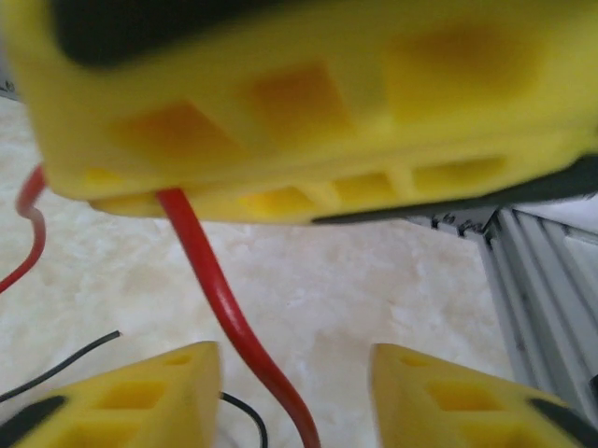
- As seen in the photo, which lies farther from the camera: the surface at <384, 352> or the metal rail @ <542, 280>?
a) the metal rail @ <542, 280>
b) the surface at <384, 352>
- a)
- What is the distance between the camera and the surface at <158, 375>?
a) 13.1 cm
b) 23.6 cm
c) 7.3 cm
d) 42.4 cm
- c)
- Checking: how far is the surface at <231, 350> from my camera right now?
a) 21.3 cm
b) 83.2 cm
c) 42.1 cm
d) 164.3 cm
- a)
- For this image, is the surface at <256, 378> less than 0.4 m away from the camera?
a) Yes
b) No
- a)
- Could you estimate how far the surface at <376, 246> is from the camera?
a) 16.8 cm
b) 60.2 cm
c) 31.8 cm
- c)
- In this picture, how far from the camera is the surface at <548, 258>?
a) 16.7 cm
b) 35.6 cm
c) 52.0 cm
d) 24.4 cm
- b)
